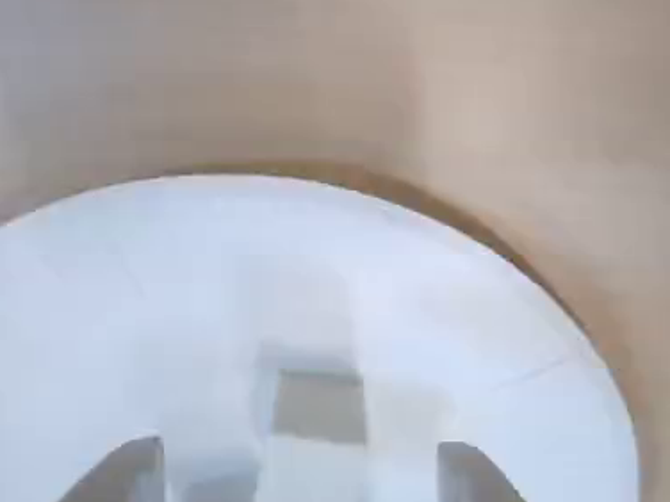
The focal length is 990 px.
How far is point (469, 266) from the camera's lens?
16.2 cm

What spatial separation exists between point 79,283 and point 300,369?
1.65 inches

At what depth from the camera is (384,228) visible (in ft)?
0.517

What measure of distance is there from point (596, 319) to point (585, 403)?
16 mm

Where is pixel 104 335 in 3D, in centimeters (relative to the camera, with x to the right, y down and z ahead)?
(-4.1, 1.5, 16.8)

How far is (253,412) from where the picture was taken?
0.582 feet

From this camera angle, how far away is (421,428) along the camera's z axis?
0.588 feet

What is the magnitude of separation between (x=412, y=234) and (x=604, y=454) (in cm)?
6.3

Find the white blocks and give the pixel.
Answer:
(302,474)

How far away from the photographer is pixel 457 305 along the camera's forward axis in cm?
16.6

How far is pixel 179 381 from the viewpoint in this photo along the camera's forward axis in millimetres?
173

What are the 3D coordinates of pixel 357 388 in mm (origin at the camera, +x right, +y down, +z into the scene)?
(4, 25, 174)

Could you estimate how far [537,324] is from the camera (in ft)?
0.549

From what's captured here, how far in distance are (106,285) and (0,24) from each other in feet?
0.157

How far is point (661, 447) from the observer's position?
0.621 feet
